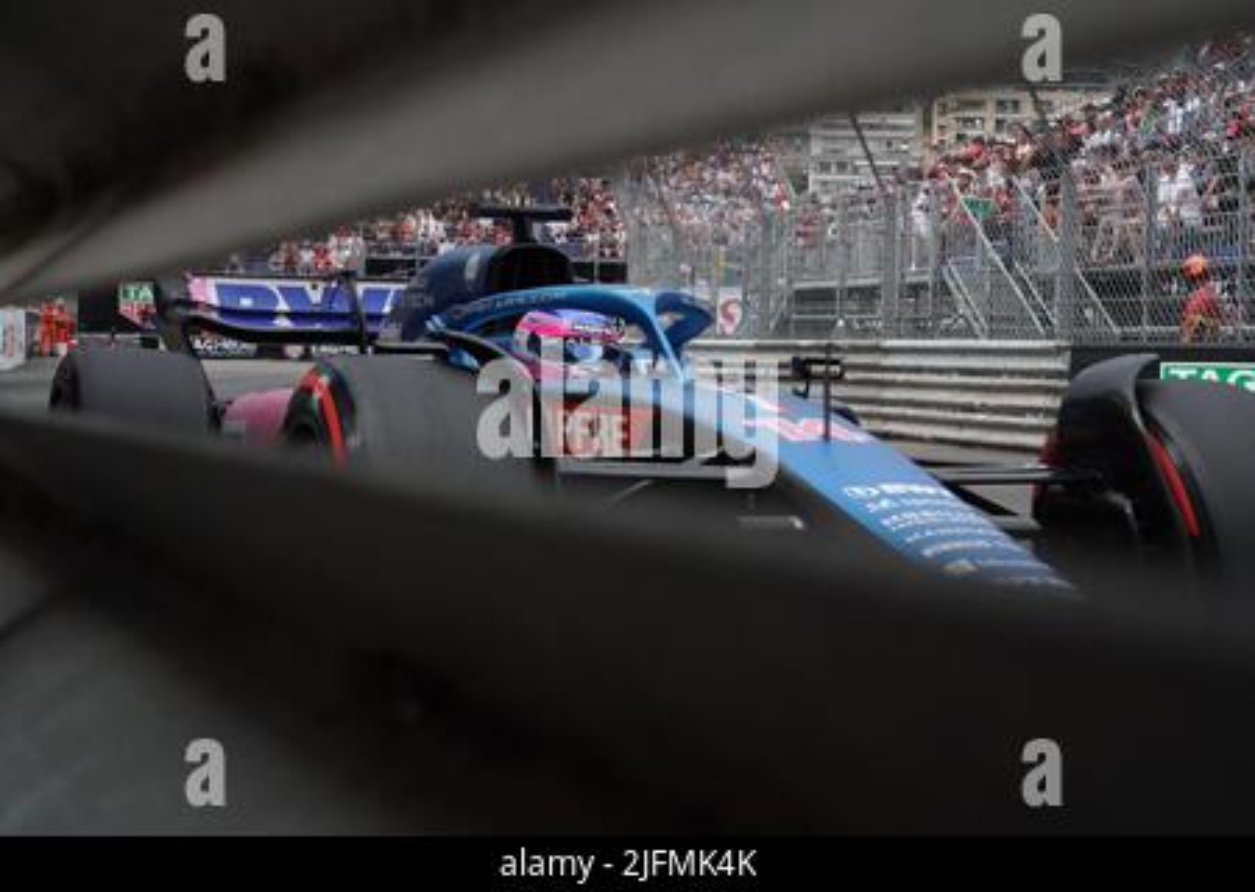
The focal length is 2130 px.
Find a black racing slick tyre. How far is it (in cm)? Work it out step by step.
Pixel: (402, 422)
Endpoints: (297, 388), (539, 469)
Size in pixels = sqrt((539 - 297)^2 + (469 - 388)^2) = 255 px
True size ≈ 59.6 cm
Distance = focal length * true size / size in pixels = 2130 * 59.6 / 255 = 497.8 cm
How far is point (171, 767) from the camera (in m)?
3.394
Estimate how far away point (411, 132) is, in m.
3.204
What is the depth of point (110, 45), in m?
3.429
